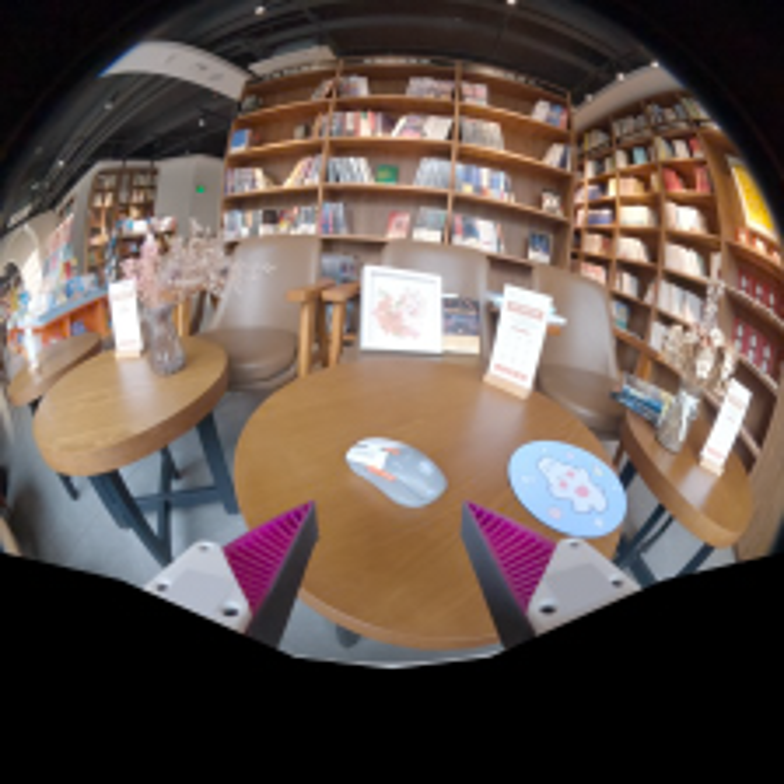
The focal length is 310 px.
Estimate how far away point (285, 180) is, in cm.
184.1
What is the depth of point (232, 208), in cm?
186.8
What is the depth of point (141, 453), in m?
0.344
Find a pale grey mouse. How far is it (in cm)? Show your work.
Pixel: (400, 470)
Endpoints: (383, 489), (412, 449)
Span in the image = √((412 - 383)² + (489 - 449)²) = 49 px
Real span ≈ 5.7 cm
Depth = focal length · real span / span in the image = 310 · 5.7 / 49 = 36.1 cm
